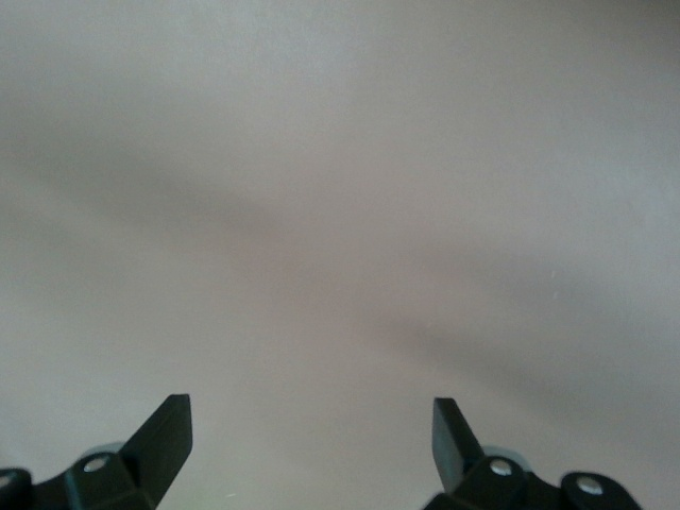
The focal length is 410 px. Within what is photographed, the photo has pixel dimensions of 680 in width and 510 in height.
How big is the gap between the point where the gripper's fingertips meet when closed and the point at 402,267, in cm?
26.7

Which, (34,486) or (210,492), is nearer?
(34,486)

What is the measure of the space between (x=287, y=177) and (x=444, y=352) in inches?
9.59

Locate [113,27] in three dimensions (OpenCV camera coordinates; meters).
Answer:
(-0.222, -0.222, 0.393)

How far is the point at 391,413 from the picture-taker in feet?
1.528

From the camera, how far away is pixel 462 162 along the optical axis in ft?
1.245

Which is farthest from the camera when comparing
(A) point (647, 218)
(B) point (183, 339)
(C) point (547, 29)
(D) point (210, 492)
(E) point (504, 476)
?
(D) point (210, 492)

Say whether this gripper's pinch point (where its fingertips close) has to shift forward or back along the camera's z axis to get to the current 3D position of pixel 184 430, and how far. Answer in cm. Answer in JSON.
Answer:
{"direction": "back", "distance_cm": 1.9}

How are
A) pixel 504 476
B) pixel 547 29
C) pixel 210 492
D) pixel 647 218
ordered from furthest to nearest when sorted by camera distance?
pixel 210 492
pixel 647 218
pixel 547 29
pixel 504 476

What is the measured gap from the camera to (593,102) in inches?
13.78

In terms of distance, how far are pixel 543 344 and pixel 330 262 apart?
0.762 feet

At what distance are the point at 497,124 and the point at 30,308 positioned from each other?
1.875ft

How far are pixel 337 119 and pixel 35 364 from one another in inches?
19.51

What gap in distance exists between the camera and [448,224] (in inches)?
15.65

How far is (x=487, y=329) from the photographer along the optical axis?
42.1cm

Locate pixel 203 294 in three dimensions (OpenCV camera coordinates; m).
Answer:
(-0.156, 0.043, 0.460)

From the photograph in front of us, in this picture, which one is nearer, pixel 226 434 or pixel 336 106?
pixel 336 106

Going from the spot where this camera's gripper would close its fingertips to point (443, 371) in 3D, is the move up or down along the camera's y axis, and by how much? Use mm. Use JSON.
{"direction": "down", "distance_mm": 64}

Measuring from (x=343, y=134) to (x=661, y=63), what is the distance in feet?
0.885

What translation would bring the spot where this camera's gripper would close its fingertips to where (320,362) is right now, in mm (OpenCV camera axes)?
(-14, 59, 298)

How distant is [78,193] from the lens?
1.472ft

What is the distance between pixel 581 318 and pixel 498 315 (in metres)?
0.079

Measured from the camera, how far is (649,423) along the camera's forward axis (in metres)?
0.423

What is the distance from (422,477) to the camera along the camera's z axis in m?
0.484

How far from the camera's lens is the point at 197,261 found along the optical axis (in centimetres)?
45.0

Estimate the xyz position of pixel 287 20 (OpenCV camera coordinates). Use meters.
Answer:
(-0.050, -0.213, 0.369)

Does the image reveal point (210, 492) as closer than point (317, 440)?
No
